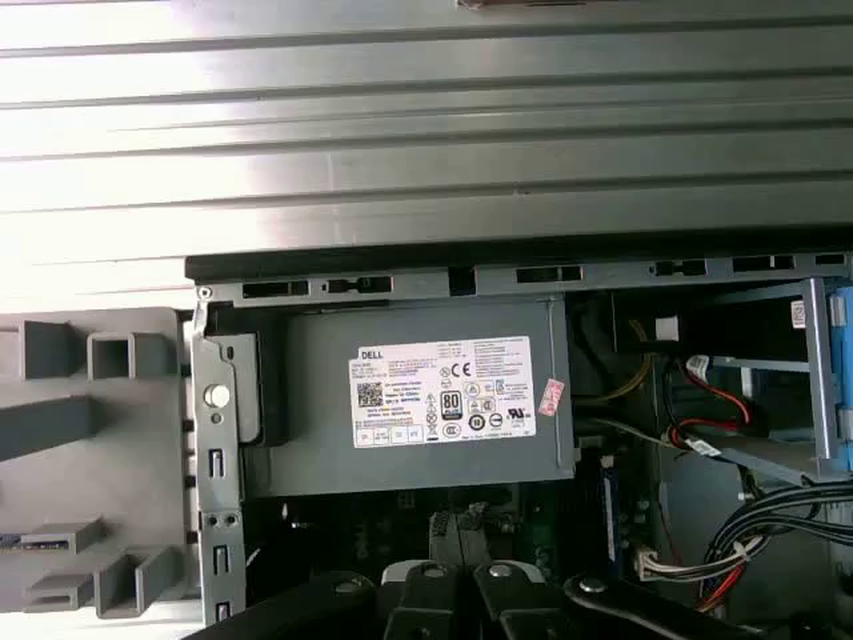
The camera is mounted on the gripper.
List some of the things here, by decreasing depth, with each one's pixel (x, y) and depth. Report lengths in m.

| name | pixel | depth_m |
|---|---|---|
| gray plastic panel | [128, 475] | 0.370 |
| gray plastic panel | [76, 538] | 0.346 |
| gray plastic panel | [125, 587] | 0.346 |
| gray plastic panel | [60, 591] | 0.343 |
| white cable connector | [644, 556] | 0.343 |
| gray plastic panel | [28, 350] | 0.335 |
| gray plastic panel | [132, 355] | 0.334 |
| black cable bundle | [764, 516] | 0.311 |
| gray plastic panel | [28, 428] | 0.310 |
| gray plastic panel | [321, 456] | 0.222 |

